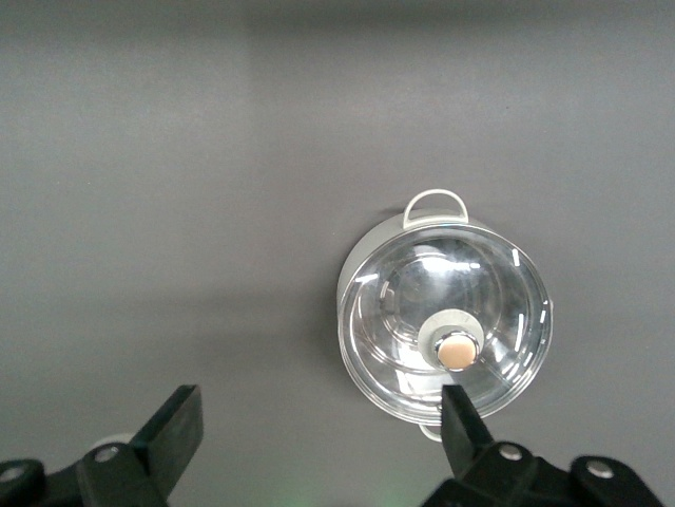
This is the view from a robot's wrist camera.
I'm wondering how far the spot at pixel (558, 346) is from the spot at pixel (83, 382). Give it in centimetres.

~71.8 centimetres

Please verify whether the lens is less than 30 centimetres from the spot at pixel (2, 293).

No

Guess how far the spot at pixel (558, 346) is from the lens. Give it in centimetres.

~59.6 centimetres

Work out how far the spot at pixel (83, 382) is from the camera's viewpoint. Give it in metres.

~0.622 metres

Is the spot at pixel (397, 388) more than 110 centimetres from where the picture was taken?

No

